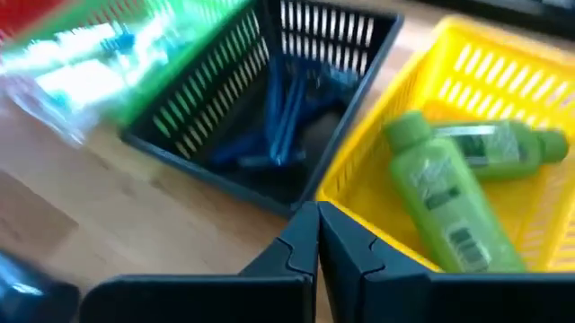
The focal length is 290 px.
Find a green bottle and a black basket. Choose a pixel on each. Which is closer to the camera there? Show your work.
Green bottle: at (465, 240), depth: about 13.8 cm
Black basket: at (207, 109), depth: about 20.5 cm
Depths: 13.8 < 20.5
Answer: green bottle
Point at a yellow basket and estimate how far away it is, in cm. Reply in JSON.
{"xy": [488, 74], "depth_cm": 18.5}
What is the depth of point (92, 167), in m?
0.21
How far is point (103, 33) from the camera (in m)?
0.20
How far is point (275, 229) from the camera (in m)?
0.18
